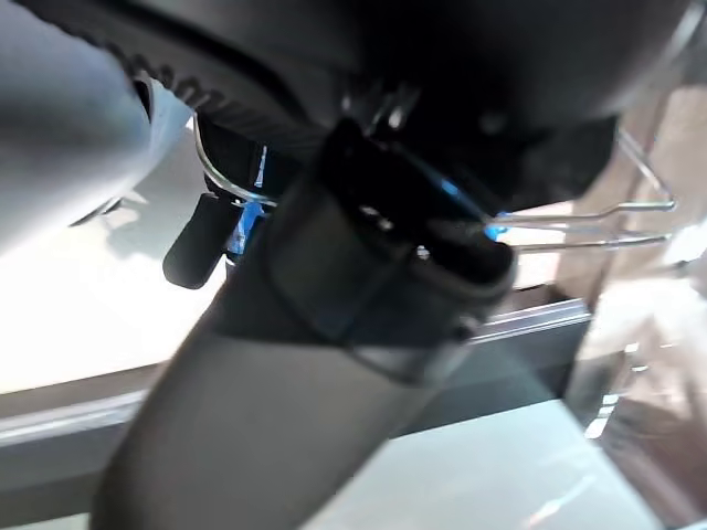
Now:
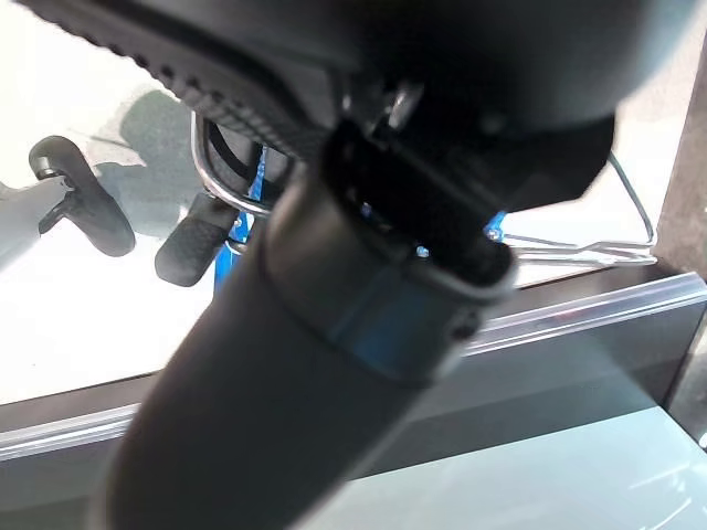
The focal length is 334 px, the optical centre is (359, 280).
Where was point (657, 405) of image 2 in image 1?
[557, 398]
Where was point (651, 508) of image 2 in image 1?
[542, 478]
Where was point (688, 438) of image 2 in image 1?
[581, 425]
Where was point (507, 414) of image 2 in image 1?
[438, 404]
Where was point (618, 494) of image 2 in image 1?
[518, 466]
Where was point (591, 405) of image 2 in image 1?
[504, 397]
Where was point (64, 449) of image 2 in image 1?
[61, 436]
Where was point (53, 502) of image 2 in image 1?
[44, 483]
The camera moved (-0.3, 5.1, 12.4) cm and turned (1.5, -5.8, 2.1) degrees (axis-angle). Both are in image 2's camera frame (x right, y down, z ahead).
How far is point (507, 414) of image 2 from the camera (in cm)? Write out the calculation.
Match in image 1: (438, 404)
Lens distortion: small
Without the rotation = (438, 404) rotated by (-1.5, 5.8, -2.1) degrees = (481, 414)
Disparity in x = 481 - 507 = -26 px
Pixels from centre = 481 - 359 = 122 px
Depth = (focal length * move right - pixels from centre * move ahead) / disparity = (334 * (-0.3) - 122 * 12.4) / (-26) = (-100.2 - 1512.8) / (-26) = -1613 / (-26) = 62.0 cm
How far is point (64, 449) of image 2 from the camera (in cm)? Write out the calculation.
Match in image 1: (61, 436)
Lens distortion: small
Without the rotation = (61, 436) rotated by (-1.5, 5.8, -2.1) degrees = (119, 444)
Disparity in x = 119 - 64 = 55 px
Pixels from centre = 119 - 359 = -240 px
Depth = (focal length * move right - pixels from centre * move ahead) / disparity = (334 * (-0.3) - (-240) * 12.4) / 55 = (-100.2 - (-2976)) / 55 = 2875.8 / 55 = 52.3 cm
